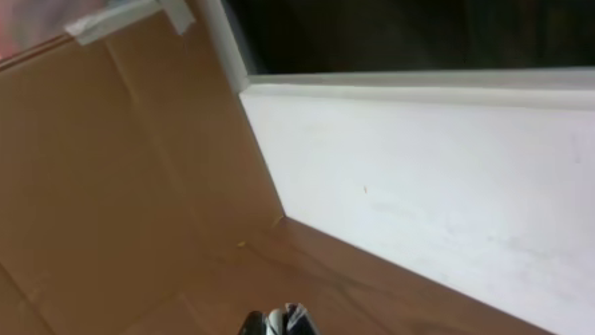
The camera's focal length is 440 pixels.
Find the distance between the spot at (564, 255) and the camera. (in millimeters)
554 mm
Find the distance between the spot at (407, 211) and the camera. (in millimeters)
750 mm
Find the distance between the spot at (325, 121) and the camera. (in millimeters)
792 mm
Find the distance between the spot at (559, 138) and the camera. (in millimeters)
484 mm
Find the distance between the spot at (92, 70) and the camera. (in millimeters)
802 mm
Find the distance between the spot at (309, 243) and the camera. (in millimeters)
1021 mm
